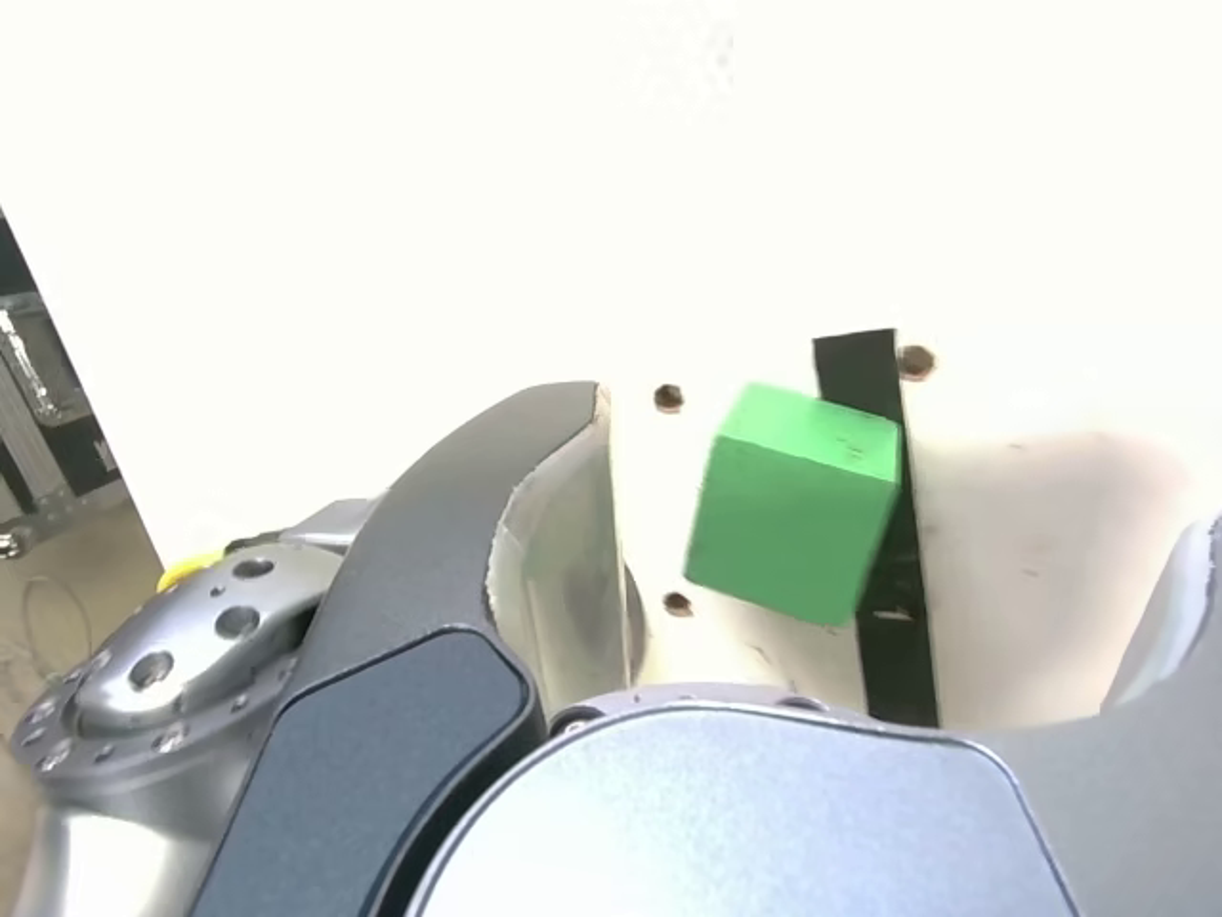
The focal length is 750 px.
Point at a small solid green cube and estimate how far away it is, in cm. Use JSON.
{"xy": [799, 488], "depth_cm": 16.2}
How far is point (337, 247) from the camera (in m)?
0.229
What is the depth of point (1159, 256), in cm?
15.8
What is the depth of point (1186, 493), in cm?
17.3
